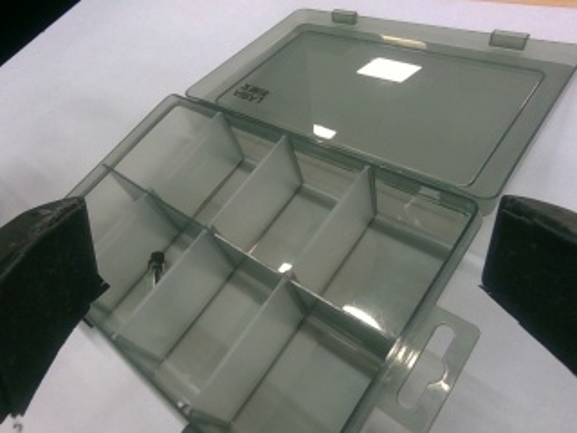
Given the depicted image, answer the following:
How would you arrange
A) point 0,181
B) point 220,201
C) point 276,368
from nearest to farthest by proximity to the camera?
1. point 276,368
2. point 220,201
3. point 0,181

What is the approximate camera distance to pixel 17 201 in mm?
299

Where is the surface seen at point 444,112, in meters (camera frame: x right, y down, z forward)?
(0.092, -0.062, 0.240)

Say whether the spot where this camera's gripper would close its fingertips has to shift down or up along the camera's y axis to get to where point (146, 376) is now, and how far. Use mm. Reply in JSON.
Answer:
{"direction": "down", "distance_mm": 56}

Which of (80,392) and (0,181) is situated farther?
(0,181)

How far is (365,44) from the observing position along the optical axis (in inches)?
11.57

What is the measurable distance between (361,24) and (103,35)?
0.287 metres

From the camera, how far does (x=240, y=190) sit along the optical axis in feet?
0.624

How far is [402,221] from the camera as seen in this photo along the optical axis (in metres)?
0.206

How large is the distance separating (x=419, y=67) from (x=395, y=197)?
10.9 centimetres

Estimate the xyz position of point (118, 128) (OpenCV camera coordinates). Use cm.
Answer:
(-14.2, -7.3, 31.6)

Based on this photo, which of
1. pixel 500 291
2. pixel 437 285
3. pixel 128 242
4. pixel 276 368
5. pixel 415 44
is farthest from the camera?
pixel 415 44

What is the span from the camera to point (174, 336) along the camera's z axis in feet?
0.636

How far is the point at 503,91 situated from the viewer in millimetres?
238

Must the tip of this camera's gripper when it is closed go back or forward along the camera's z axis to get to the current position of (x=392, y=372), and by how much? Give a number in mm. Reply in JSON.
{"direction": "forward", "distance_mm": 24}

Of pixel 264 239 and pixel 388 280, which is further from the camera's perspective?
pixel 264 239

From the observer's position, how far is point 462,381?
0.536ft

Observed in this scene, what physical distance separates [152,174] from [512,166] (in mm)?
206

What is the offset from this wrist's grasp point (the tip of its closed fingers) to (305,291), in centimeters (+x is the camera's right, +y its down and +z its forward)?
(0.6, 2.2, 4.0)

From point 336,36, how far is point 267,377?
254 millimetres

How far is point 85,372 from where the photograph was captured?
0.665 feet

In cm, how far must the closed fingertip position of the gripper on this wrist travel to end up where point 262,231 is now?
11.0

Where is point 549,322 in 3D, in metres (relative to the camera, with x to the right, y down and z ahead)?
(0.048, 0.019, 0.075)

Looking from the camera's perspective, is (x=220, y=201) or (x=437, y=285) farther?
(x=220, y=201)

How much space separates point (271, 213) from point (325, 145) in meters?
0.052

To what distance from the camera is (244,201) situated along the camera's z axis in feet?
0.645

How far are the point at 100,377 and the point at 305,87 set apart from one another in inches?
8.89
